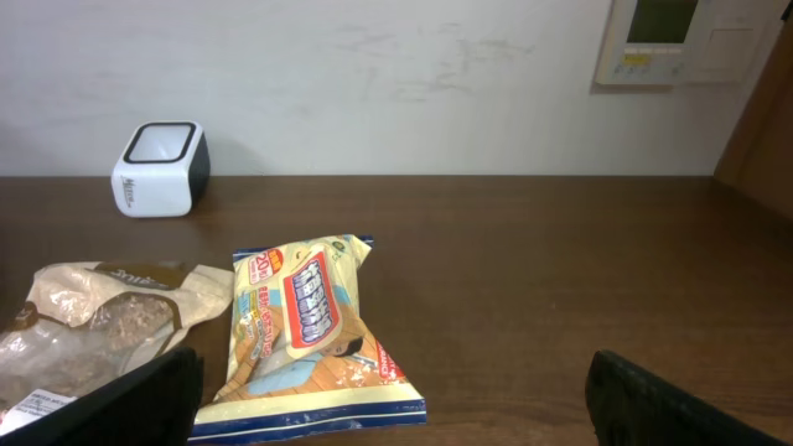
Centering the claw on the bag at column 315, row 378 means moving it 5 cm to the left and 11 cm down.
